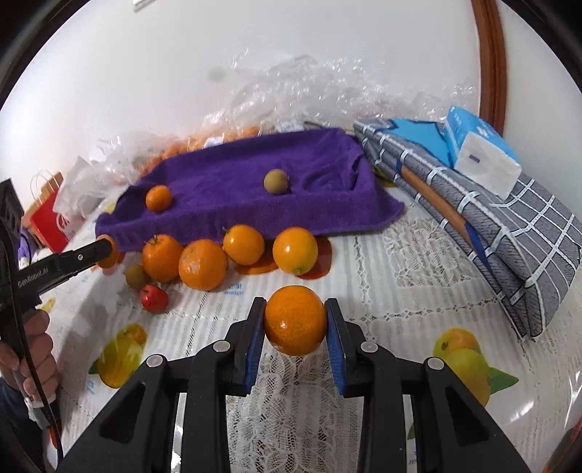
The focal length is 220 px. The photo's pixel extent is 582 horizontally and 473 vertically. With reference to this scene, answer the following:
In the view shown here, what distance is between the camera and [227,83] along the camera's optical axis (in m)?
0.384

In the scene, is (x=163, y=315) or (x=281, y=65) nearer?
(x=163, y=315)

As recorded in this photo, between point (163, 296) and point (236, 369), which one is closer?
point (236, 369)

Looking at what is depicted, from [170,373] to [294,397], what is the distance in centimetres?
7.3

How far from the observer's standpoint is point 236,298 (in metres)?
0.162

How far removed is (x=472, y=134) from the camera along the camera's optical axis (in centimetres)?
16.2

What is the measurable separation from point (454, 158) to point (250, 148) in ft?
0.999

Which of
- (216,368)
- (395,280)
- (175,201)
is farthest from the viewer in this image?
(175,201)

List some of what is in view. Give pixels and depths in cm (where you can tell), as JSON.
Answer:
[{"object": "red paper bag", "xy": [45, 218]}, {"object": "small red fruit", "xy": [154, 298], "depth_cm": 15.0}, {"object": "small brownish-green round fruit", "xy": [276, 182], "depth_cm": 23.5}, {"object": "purple towel", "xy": [232, 175], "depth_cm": 30.7}, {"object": "small orange", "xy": [158, 198], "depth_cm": 25.5}, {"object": "worktop", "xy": [382, 277], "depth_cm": 15.7}]

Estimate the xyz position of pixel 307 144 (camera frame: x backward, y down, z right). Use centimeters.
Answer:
(-32.5, -16.0, 1.9)

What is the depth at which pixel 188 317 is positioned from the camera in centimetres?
15.3

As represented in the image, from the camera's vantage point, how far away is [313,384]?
11.1 cm

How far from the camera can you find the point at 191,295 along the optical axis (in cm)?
16.8

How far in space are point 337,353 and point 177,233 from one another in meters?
0.186

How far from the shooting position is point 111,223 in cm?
22.2

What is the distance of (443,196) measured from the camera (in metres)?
0.162

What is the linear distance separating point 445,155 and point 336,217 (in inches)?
7.68

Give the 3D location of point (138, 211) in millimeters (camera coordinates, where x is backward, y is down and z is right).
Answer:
(-273, -54, -237)
